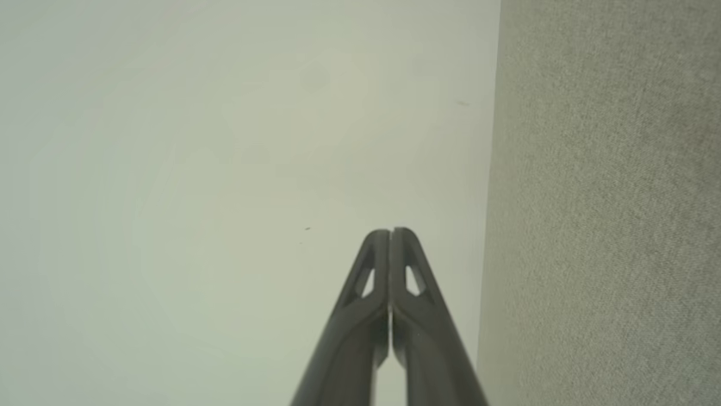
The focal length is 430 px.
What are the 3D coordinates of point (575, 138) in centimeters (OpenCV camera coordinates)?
(12.6, -3.8, 23.8)

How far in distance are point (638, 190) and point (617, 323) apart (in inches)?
2.74

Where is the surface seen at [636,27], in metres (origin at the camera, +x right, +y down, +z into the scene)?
(0.121, -0.078, 0.178)

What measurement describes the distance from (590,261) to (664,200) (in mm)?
70

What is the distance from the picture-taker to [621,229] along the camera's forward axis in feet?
0.631

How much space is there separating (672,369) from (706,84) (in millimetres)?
114

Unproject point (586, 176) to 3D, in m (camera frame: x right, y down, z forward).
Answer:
(0.126, -0.015, 0.226)

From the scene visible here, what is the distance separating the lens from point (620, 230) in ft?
0.636

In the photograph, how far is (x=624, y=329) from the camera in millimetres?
191

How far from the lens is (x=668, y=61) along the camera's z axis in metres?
0.158

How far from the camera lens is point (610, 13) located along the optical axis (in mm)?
199

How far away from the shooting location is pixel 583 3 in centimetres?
22.6

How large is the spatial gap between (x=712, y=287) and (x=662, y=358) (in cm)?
4.5

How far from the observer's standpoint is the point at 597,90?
0.211 meters

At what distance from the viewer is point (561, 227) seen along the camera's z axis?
0.854ft

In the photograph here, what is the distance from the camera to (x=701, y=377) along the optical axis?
0.144 metres

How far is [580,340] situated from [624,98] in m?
0.140
